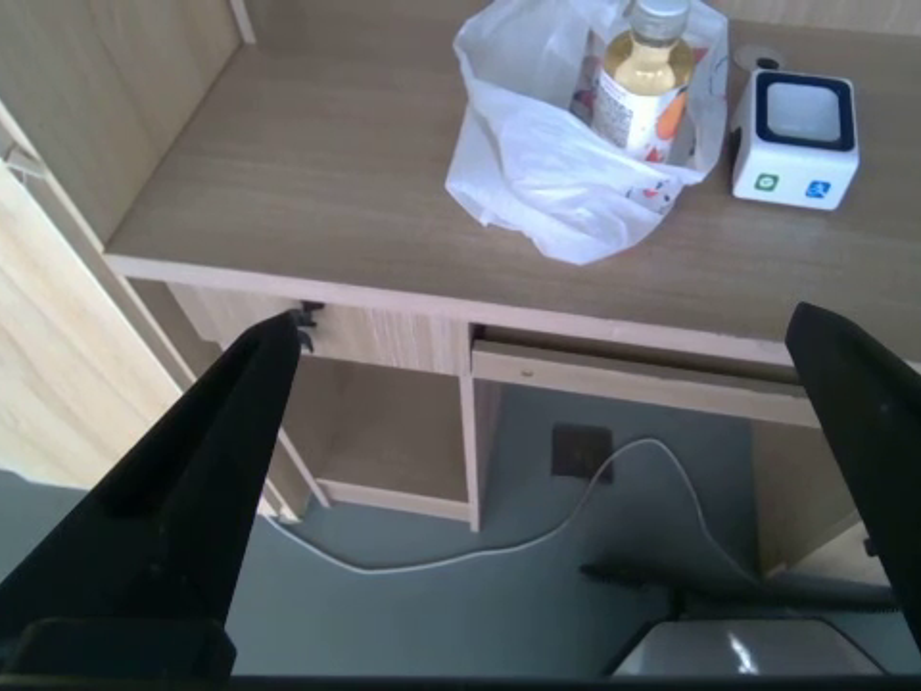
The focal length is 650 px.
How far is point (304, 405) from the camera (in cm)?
93.0
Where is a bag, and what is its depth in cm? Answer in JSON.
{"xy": [543, 181], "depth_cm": 48.7}
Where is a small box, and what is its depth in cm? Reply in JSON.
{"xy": [795, 116], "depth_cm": 54.6}
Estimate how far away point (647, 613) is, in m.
1.020
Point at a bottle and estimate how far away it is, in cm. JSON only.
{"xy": [649, 58], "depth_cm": 45.2}
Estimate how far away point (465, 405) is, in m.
0.716
